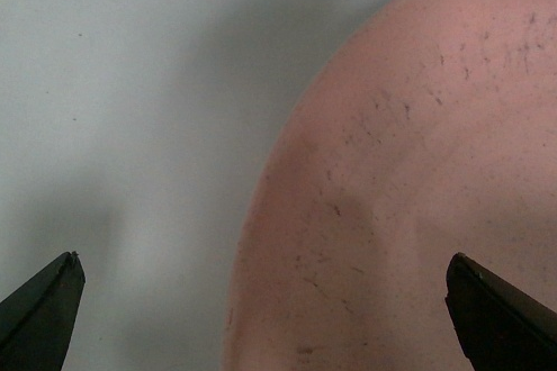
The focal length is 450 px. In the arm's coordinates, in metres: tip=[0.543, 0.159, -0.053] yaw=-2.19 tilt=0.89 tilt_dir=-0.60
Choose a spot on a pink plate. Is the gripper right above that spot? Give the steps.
Pink plate: at (418, 202)
Where the gripper would land: (248, 267)
Error right in the image ≈ 0.044 m
Error up in the image ≈ 0.017 m
Image right, in the arm's axes = (cos(yaw), sin(yaw)) = (cos(-2.19), sin(-2.19)) = (-0.580, -0.814)
Image up, in the arm's axes = (-sin(yaw), cos(yaw)) = (0.814, -0.580)
Move = error right × image right + error up × image up = 0.044 × (-0.580, -0.814) + 0.017 × (0.814, -0.580) = (-0.012, -0.046) m
New position = tip + move = (0.543, 0.159) + (-0.012, -0.046) = (0.531, 0.113) m
Length of the move = √((-0.012)² + (-0.046)²) = 0.048 m
Lined up (within 0.02 m)? 0.048 ≥ 0.02, so no
